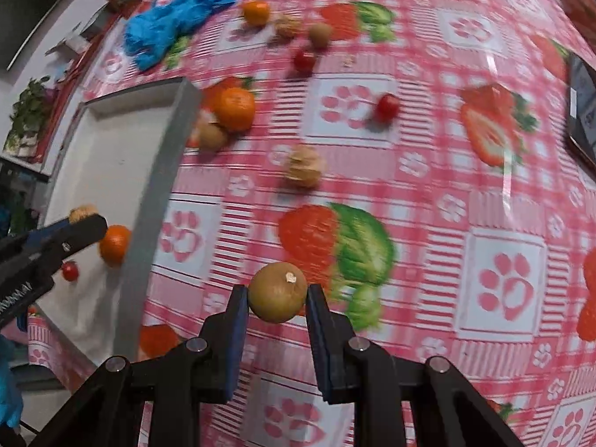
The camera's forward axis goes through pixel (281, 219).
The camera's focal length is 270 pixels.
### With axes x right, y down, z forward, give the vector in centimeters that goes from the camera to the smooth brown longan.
(0.1, 3.0, 10.9)

